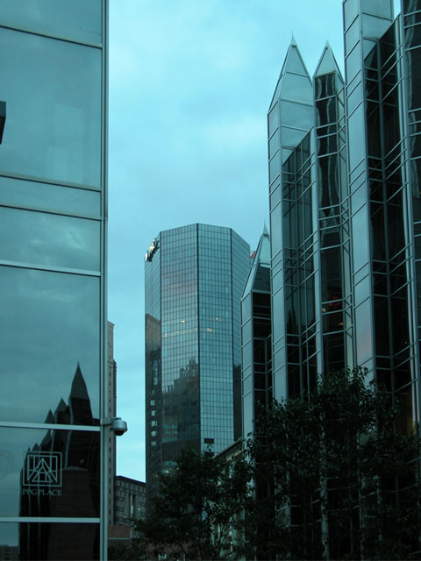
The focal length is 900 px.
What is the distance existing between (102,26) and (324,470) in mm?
14812

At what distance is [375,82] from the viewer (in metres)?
35.4

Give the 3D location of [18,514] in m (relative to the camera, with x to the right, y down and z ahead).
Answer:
(-3.06, 3.74, 14.36)

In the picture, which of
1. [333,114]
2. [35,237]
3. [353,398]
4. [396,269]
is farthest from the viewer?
[333,114]

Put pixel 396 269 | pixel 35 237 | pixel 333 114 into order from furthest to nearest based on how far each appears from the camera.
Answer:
1. pixel 333 114
2. pixel 396 269
3. pixel 35 237

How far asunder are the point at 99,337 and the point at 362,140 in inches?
838

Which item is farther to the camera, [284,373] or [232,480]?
[284,373]

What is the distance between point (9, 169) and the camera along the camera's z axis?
16344 millimetres

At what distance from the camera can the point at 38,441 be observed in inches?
587

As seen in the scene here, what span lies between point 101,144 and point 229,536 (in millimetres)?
24288

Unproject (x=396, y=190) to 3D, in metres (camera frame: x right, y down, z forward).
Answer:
(6.90, -3.35, 33.44)

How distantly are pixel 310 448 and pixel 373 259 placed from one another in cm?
891

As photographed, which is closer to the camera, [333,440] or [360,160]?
[333,440]

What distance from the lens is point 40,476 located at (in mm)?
14703

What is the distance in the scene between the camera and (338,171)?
3834cm

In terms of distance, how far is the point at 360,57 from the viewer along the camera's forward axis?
3562cm

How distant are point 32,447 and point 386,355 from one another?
19.7m

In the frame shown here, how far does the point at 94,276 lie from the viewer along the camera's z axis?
53.5 ft

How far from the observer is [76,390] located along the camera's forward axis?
15547 mm

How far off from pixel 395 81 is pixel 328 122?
5368mm

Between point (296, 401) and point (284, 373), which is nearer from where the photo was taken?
point (296, 401)

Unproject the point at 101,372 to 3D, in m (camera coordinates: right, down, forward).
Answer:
(-1.93, 1.64, 15.90)

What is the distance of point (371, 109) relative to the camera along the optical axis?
35.2 meters
